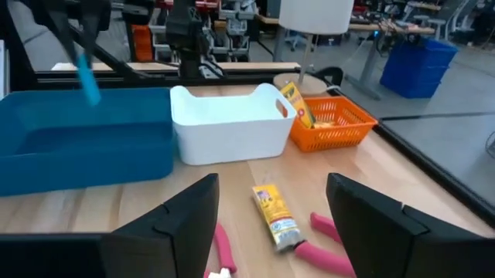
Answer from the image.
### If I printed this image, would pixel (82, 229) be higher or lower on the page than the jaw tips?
lower

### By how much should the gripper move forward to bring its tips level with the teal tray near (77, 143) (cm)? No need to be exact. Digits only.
29

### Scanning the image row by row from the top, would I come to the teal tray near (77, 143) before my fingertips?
yes

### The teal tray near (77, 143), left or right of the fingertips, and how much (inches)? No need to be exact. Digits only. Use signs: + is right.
-12

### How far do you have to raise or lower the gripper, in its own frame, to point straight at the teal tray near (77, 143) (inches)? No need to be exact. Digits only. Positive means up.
-4

